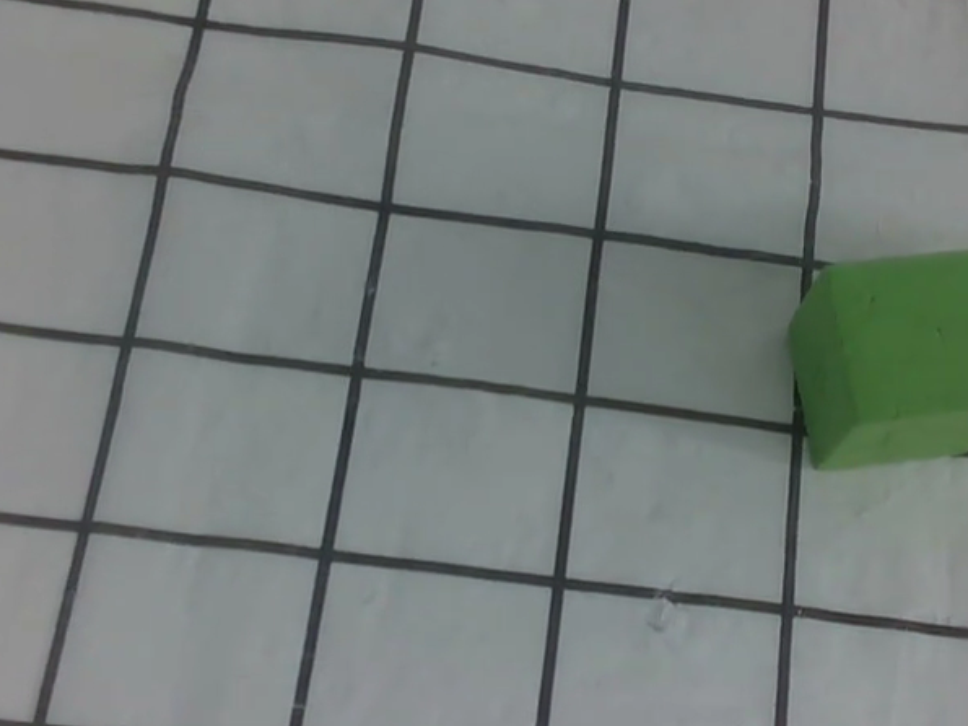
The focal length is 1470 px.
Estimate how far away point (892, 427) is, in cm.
28.9
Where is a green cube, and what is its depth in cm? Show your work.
Position in the image: (903, 362)
Endpoints: (892, 260), (915, 459)
Span in the image = √((915 - 892)² + (459 - 260)²) = 200 px
Physical span ≈ 4.2 cm
Depth = focal length · physical span / span in the image = 1470 · 4.2 / 200 = 30.9 cm
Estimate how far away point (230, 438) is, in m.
0.30
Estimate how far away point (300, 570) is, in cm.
29.6
